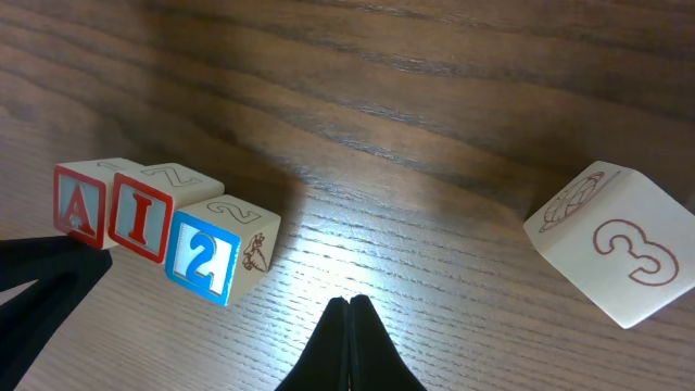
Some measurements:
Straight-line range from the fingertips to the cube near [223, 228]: 6cm.
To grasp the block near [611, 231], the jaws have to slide right.
